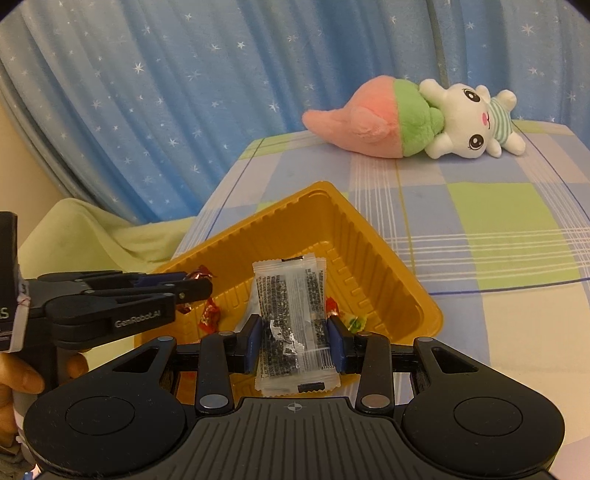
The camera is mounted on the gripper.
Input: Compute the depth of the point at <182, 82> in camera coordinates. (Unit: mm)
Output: It's roughly 589 mm from the lens.
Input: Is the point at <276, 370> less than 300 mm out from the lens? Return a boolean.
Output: true
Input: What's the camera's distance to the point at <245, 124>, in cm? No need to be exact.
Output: Looks like 67 cm.
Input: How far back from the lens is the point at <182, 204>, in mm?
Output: Maybe 1014 mm.
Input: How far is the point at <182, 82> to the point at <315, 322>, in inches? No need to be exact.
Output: 29 in or so.
